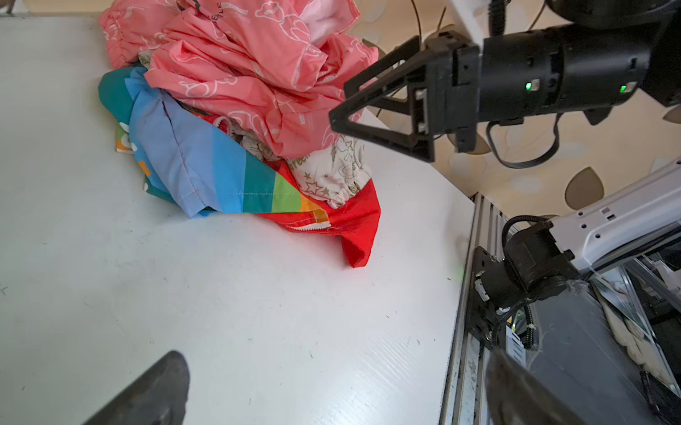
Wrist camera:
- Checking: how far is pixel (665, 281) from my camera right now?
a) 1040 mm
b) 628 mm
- a) 1040 mm
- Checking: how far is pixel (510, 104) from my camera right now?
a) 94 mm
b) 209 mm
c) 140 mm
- b) 209 mm
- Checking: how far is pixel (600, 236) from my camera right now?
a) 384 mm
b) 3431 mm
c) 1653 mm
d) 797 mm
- a) 384 mm
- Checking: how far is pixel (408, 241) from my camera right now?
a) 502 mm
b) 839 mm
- a) 502 mm
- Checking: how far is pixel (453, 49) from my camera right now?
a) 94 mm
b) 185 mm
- b) 185 mm
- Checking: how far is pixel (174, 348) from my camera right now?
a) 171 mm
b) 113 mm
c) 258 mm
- c) 258 mm
